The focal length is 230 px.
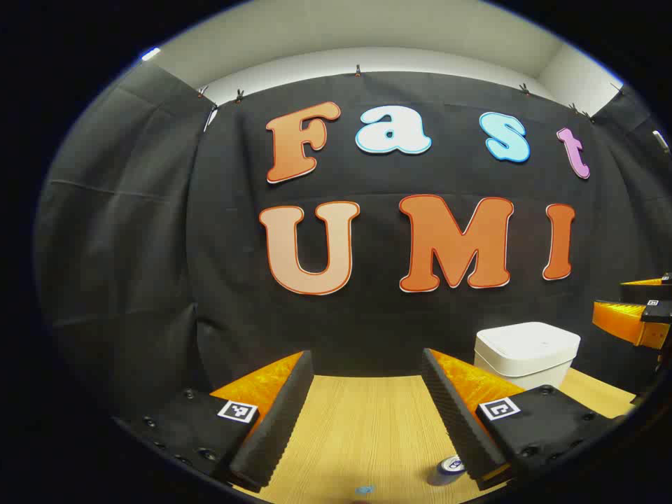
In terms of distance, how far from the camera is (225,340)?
1.666 ft

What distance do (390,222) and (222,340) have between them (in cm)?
54.4

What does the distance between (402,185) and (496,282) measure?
1.012 feet

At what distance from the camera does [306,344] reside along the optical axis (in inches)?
19.00

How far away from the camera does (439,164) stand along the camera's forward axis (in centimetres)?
39.4

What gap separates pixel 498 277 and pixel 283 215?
1.604 ft

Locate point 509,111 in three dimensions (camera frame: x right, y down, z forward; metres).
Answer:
(0.424, -0.422, 0.328)

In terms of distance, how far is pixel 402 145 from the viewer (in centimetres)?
39.8

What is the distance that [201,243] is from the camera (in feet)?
1.66

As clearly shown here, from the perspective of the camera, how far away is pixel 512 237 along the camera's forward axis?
1.210ft

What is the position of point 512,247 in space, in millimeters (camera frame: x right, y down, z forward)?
(373, -13, 371)

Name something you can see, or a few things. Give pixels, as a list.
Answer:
- wooden desktop (366,427)

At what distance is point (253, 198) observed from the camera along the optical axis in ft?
1.62

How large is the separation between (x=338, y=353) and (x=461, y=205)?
464 millimetres

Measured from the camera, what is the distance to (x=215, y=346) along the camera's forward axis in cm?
50.7

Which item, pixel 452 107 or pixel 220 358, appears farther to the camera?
pixel 220 358
